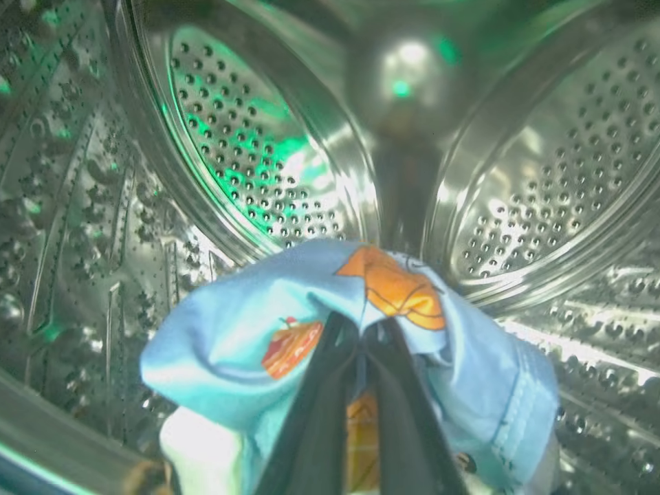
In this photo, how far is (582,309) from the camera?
269mm

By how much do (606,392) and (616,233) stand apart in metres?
0.134

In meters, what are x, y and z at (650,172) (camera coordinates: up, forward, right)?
(0.061, 0.235, 0.261)

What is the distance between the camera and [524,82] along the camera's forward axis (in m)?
0.254

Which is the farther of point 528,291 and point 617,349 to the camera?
point 528,291

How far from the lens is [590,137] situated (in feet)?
0.816

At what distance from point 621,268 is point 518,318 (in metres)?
0.100

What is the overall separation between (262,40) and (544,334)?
13.92 inches

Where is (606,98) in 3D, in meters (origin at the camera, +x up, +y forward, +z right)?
(0.122, 0.238, 0.224)

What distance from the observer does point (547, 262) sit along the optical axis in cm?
29.5

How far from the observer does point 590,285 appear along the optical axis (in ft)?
0.888

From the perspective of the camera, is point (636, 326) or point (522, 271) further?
point (522, 271)

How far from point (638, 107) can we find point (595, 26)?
7.3 centimetres

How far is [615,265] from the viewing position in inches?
10.11

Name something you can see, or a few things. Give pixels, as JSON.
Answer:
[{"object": "steel drum", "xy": [240, 172]}, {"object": "blue cloth", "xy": [233, 344]}]

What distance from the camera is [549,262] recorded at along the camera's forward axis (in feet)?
0.965

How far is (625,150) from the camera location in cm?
24.2
